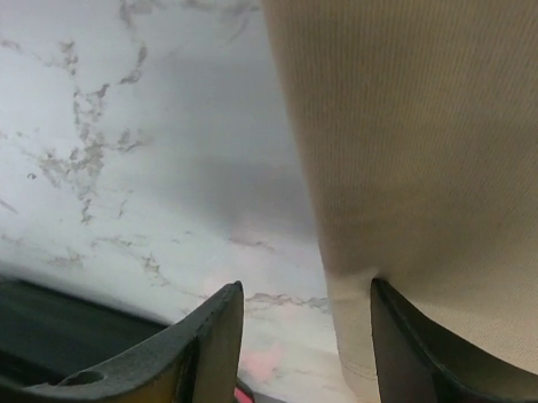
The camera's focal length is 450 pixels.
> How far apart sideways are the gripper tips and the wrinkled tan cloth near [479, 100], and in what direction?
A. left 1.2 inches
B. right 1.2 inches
B
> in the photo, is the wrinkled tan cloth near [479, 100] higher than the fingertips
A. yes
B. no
A
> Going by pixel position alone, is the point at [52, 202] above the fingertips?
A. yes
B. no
A
